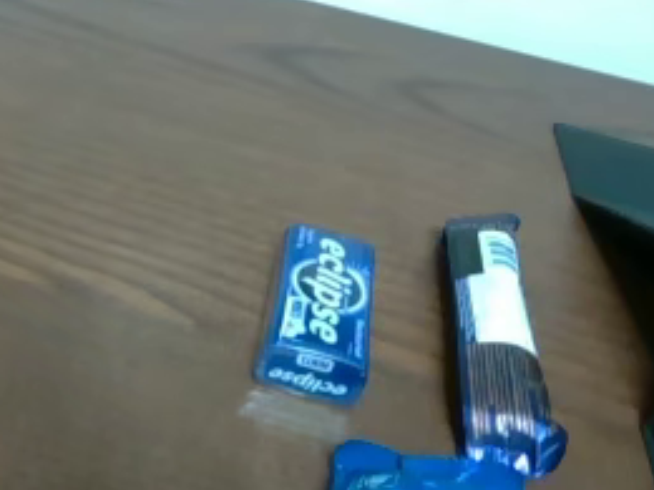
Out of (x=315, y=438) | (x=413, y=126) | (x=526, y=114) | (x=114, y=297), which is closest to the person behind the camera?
(x=315, y=438)

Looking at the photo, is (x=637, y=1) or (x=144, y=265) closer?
(x=144, y=265)

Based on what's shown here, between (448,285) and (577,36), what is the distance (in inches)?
13.42

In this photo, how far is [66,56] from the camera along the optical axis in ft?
1.48

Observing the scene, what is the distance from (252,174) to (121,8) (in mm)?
181

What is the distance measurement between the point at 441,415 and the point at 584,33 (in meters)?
0.42

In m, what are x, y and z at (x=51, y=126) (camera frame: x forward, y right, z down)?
(0.397, -0.139, -0.060)

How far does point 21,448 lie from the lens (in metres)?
0.26

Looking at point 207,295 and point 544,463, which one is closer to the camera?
point 544,463

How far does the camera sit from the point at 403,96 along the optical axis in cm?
52.2

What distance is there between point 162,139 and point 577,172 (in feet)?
0.79

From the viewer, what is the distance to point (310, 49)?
21.32 inches

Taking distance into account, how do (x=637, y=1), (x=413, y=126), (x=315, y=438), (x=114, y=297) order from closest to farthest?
(x=315, y=438), (x=114, y=297), (x=413, y=126), (x=637, y=1)

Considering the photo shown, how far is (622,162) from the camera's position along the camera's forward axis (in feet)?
1.73

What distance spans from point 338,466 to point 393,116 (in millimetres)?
268

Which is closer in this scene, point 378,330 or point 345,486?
point 345,486

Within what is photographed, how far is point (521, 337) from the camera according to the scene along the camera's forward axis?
1.090 feet

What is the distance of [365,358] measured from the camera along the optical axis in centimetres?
30.8

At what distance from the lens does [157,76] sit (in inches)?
18.19

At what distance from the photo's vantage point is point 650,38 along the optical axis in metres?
0.66

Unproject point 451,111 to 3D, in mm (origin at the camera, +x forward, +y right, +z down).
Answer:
(524, 72, -81)

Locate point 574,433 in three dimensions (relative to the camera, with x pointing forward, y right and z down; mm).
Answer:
(342, 93, 73)
